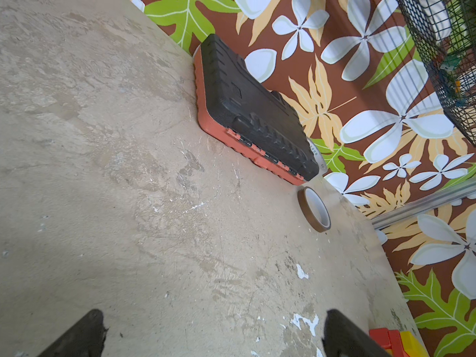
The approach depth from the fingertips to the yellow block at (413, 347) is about 14.8 centimetres.
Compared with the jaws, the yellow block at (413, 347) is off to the right.
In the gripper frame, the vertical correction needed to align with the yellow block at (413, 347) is 26.6 centimetres down.
